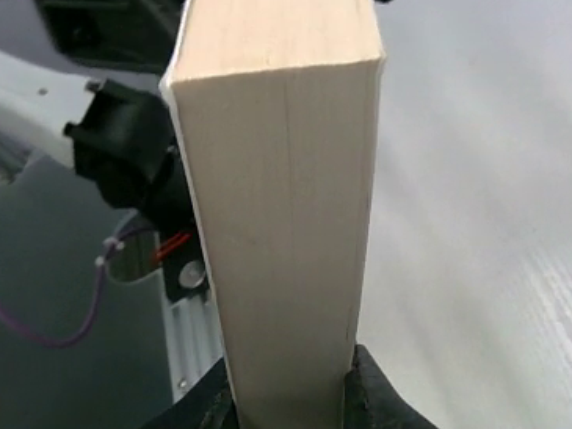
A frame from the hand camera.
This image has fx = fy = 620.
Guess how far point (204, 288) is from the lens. Approx. 0.558 m
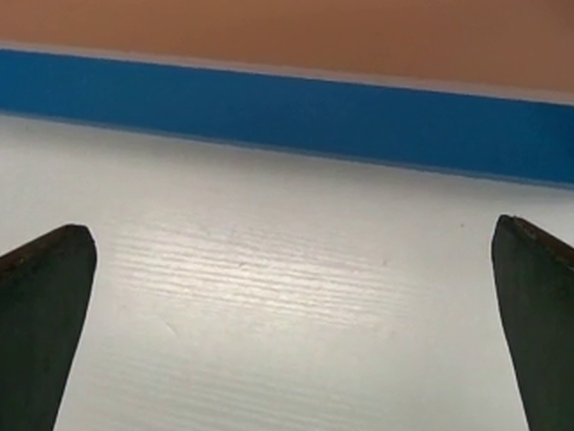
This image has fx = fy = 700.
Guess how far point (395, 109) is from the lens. Approx. 0.405 m
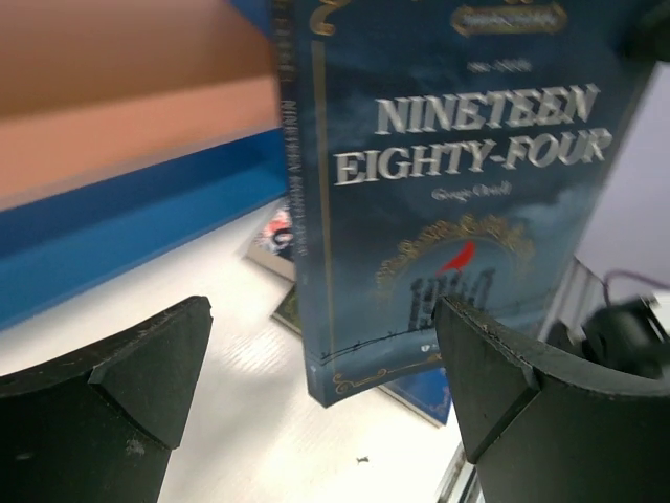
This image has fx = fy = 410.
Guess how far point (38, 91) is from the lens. Approx. 0.272 m
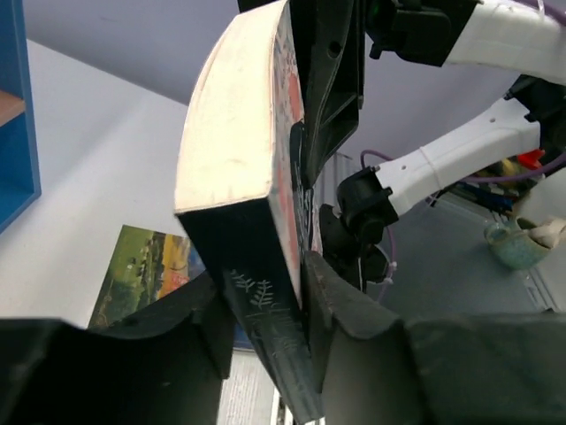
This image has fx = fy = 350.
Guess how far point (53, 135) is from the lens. Approx. 0.500 m
